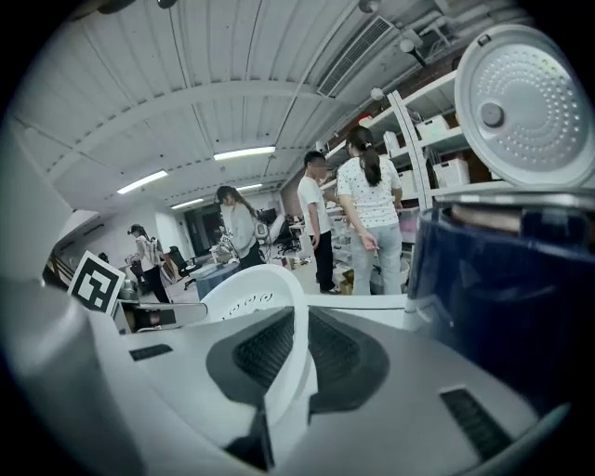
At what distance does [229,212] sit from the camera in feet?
4.463

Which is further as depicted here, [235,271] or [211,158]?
[211,158]

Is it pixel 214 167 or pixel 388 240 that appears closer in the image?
pixel 388 240

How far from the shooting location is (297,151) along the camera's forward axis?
346.3 centimetres

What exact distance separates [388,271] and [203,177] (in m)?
4.651

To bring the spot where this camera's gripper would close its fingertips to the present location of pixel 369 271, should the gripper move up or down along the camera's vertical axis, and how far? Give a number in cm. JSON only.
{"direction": "down", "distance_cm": 19.7}

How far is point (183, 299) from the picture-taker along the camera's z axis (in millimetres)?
2244

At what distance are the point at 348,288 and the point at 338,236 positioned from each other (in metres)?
0.952

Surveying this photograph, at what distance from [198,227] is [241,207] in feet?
15.325

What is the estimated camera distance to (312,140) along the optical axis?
3.128m

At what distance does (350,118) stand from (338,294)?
2749 mm

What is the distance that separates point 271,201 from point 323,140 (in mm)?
3312

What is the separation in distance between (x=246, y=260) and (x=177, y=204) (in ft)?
14.802

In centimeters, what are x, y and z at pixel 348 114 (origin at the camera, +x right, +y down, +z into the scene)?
(78.7, -207.1, 181.7)

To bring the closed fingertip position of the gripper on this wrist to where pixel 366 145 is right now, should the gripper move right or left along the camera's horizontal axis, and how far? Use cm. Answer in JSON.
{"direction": "right", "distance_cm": 43.4}

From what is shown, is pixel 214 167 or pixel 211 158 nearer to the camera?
pixel 211 158

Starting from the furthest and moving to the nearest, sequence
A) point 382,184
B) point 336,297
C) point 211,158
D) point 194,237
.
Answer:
point 194,237 → point 211,158 → point 382,184 → point 336,297

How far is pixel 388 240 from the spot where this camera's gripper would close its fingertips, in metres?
0.931

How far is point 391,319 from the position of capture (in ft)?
0.744

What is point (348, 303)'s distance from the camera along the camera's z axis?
12.42 inches

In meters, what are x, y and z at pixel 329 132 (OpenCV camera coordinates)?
(0.590, -2.194, 2.451)

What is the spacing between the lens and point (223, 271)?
4.139 ft

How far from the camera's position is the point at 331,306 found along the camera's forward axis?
322mm

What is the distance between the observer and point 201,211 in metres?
4.663

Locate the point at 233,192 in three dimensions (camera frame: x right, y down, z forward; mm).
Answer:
(-707, -487, 1360)

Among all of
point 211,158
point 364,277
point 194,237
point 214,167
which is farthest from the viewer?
point 194,237

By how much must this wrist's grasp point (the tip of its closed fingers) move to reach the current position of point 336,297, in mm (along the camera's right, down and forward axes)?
(101, 102, 247)
